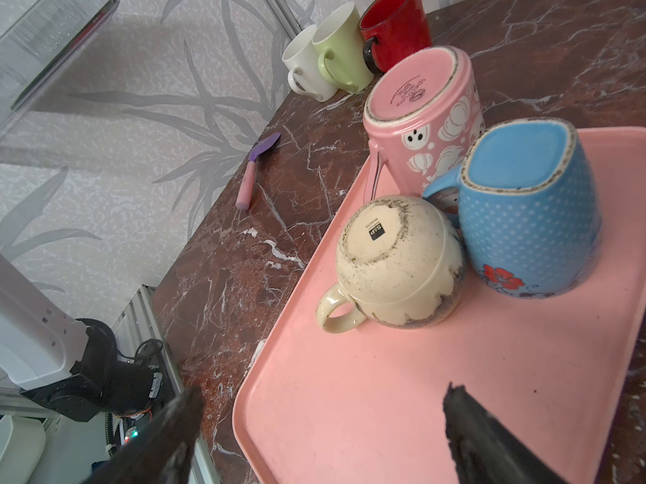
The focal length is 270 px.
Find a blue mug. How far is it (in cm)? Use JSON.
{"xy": [530, 215], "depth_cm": 14.6}
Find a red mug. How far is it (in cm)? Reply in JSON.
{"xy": [393, 22], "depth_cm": 37.3}
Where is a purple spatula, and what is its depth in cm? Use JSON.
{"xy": [247, 184], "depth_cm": 54.0}
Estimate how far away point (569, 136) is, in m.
0.138
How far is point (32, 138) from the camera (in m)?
0.503
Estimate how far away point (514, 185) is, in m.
0.143
